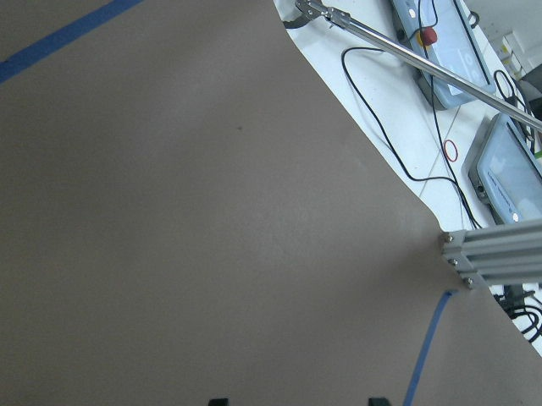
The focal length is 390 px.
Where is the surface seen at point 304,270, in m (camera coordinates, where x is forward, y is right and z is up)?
(0.322, 0.027, -0.053)

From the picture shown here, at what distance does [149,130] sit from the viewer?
0.889 feet

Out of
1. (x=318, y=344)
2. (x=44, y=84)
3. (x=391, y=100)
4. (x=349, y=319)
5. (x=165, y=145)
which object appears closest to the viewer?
(x=44, y=84)

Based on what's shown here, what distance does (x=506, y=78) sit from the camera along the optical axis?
0.923 meters

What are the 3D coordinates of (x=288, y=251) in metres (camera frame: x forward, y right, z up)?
(0.317, 0.014, -0.037)

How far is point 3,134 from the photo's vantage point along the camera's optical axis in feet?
0.723

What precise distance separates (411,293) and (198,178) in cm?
24.5

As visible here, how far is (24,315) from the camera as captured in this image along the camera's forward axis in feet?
0.681

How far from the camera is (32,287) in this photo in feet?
0.698

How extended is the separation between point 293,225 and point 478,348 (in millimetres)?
282

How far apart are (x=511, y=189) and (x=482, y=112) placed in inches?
6.94

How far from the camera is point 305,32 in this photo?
546mm

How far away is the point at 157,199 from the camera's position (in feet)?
0.866

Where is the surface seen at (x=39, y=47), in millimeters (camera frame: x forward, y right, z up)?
(241, -143, 97)

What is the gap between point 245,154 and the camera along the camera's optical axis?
0.314 metres

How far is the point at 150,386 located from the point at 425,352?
27.2cm

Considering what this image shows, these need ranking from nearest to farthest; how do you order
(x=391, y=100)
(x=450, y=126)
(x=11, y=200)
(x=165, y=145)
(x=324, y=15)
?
(x=11, y=200) → (x=165, y=145) → (x=324, y=15) → (x=391, y=100) → (x=450, y=126)

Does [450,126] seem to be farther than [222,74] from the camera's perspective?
Yes

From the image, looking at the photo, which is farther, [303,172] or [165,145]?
[303,172]

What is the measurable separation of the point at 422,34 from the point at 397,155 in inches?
8.56

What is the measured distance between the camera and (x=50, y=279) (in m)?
0.218
